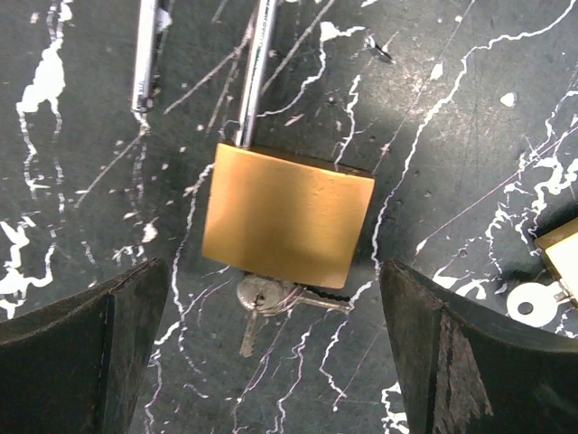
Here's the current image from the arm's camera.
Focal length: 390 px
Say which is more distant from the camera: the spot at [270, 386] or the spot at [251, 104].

The spot at [270, 386]

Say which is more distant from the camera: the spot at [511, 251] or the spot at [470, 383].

The spot at [511, 251]

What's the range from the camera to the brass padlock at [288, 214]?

14 centimeters

